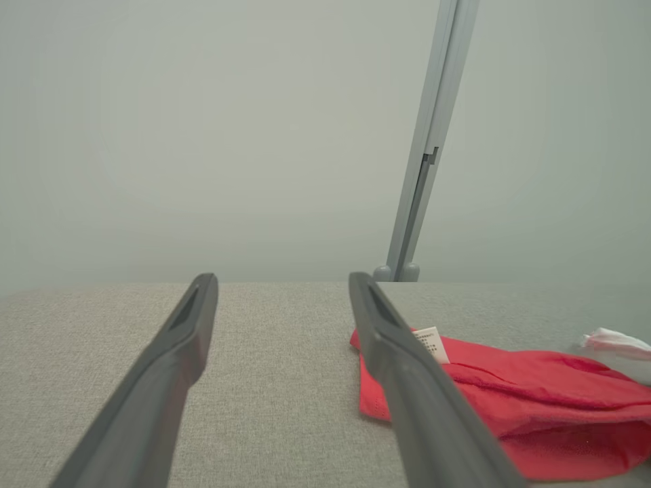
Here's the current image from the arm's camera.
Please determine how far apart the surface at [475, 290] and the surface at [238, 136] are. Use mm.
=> 464 millimetres
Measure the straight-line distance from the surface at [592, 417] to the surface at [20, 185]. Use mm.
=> 843 millimetres
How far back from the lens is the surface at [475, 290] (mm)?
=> 475 millimetres
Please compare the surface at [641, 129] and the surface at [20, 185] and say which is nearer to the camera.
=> the surface at [20, 185]
